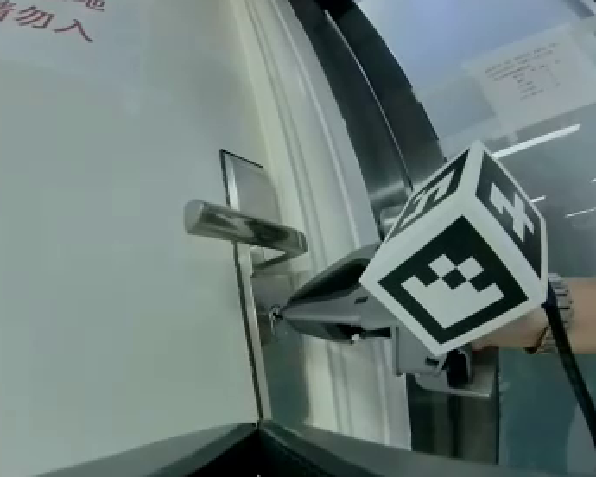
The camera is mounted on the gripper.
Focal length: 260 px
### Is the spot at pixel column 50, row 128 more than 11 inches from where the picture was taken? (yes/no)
no

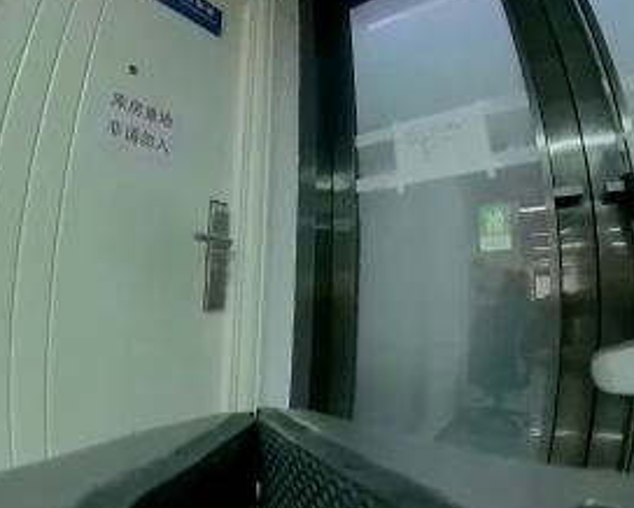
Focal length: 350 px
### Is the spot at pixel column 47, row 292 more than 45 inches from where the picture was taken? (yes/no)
no

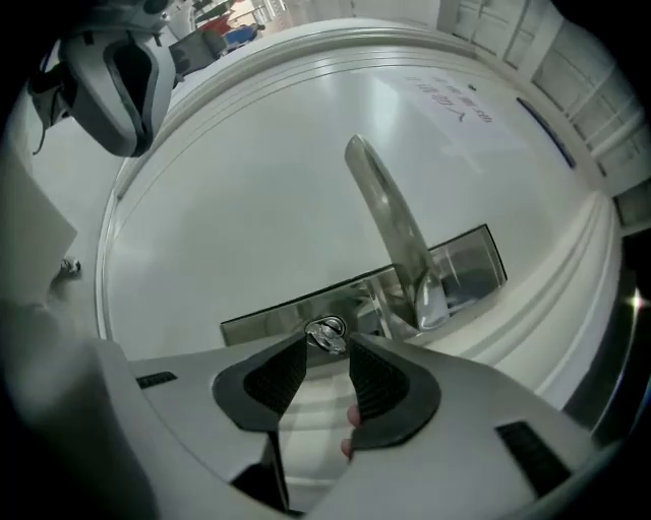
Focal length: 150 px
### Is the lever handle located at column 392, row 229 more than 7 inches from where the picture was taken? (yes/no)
no

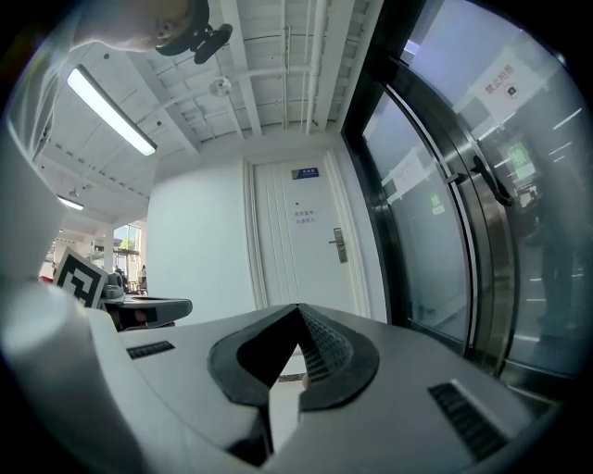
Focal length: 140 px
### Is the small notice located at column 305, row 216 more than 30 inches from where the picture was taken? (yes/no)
yes

